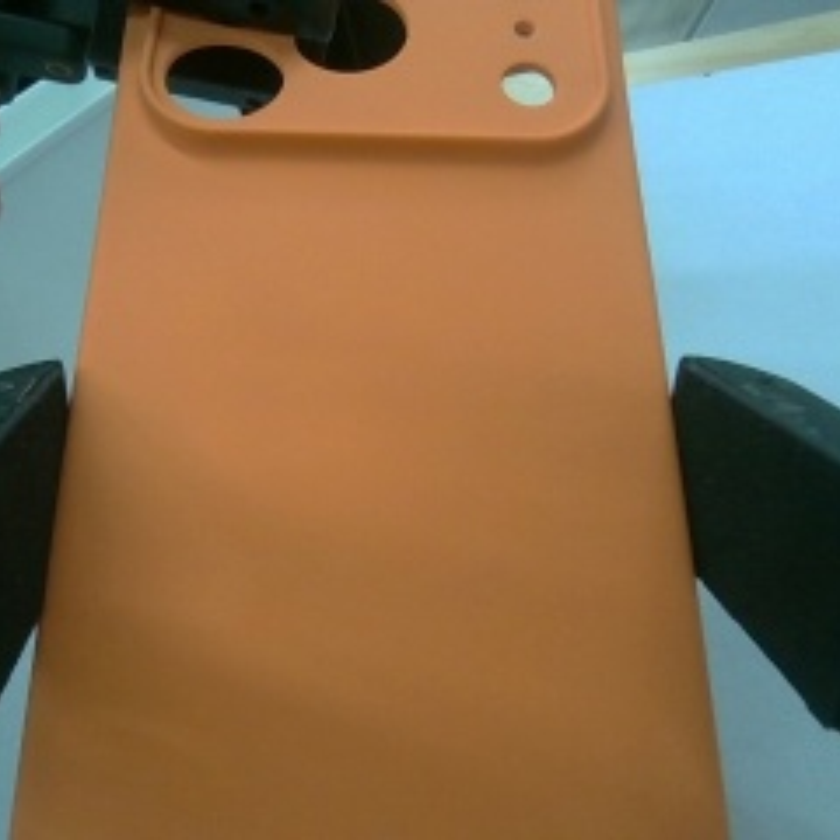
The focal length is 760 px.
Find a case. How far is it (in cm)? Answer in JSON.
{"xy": [369, 488], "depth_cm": 8.0}
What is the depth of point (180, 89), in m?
0.110
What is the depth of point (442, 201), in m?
0.095
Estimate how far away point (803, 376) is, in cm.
18.4
